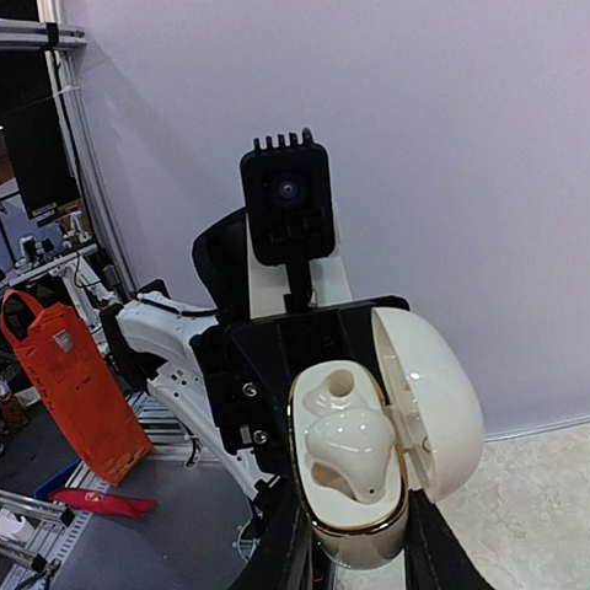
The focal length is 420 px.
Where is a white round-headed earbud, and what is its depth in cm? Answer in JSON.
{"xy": [352, 441], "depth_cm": 7.7}
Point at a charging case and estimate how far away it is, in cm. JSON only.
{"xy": [425, 396], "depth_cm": 7.9}
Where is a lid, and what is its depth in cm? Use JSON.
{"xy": [439, 423], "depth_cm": 7.6}
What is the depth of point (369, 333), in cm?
16.1
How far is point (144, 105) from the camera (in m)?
0.490
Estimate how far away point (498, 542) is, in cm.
44.6
